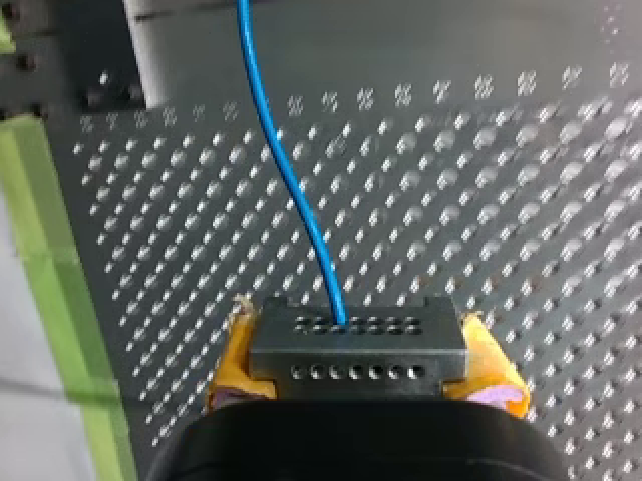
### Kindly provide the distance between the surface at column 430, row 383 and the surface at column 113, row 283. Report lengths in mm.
344 millimeters

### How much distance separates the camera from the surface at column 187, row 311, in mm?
402 millimeters

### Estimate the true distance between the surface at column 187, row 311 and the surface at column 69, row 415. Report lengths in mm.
159 millimeters

